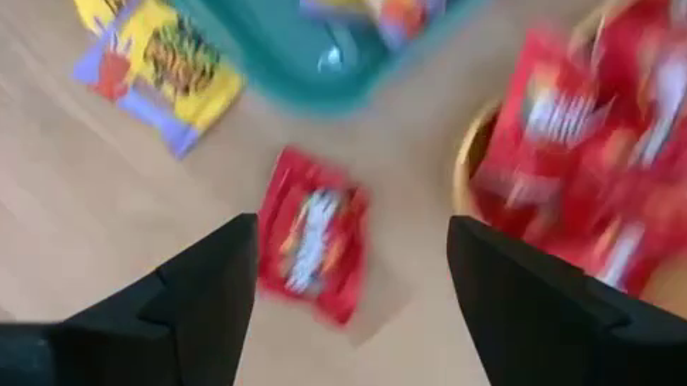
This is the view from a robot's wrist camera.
wrist-cam end effector alignment to the red packet at pixel (311, 235) - Left 1.1 cm and down 7.4 cm.
